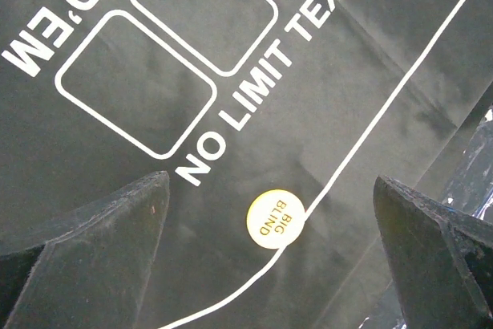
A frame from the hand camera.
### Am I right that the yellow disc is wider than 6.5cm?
no

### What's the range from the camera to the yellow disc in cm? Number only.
29.5

